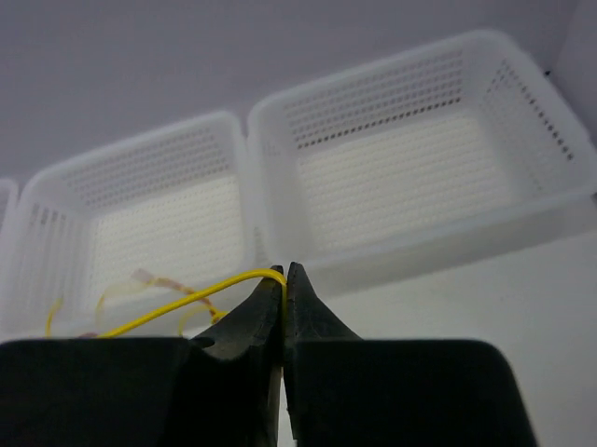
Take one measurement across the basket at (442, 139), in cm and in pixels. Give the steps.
Physical size ≈ 34.1 cm
Edge pixels: (261, 185), (567, 106)
Apparent size = √((567 − 261)² + (185 − 106)²) = 316 px
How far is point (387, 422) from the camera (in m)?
0.030
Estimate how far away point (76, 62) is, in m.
0.427
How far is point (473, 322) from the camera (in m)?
0.407
